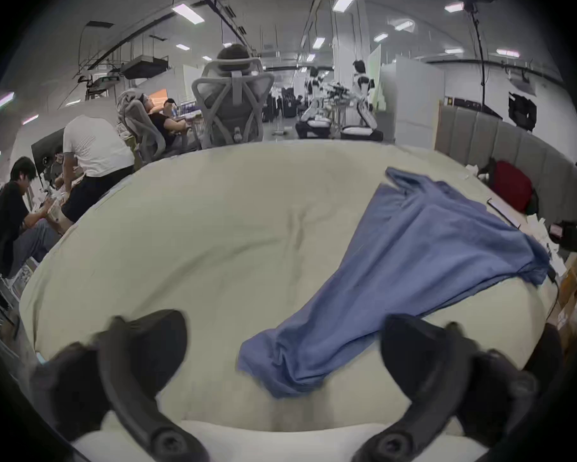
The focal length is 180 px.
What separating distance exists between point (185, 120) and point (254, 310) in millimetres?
1562

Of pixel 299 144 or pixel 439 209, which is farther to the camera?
pixel 299 144

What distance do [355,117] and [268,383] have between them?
382.4 centimetres

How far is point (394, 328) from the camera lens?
7.0 centimetres

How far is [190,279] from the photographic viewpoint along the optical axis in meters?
0.213

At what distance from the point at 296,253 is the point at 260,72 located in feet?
3.837

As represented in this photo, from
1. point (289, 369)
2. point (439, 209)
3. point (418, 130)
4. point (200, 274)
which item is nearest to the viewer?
point (289, 369)

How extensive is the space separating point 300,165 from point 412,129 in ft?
10.375

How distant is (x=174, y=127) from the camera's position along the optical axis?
1.125 metres

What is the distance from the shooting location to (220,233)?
0.291 m

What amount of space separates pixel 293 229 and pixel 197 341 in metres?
0.208

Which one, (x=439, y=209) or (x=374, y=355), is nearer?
(x=374, y=355)

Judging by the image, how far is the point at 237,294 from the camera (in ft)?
0.647

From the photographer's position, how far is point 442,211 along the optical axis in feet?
0.975

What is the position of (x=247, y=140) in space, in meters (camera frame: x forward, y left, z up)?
(1.162, 0.285, 0.639)

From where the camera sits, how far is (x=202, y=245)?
0.267m

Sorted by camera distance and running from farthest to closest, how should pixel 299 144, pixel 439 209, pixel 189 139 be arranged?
pixel 189 139, pixel 299 144, pixel 439 209

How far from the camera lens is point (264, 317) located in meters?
0.174

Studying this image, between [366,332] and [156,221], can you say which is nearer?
[366,332]

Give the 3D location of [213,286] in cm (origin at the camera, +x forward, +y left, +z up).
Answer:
(20.6, 9.3, -6.9)

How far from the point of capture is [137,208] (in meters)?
0.402

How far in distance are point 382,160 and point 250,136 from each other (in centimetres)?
93.9

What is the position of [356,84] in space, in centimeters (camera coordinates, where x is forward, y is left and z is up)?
(209.4, -108.1, 228.4)
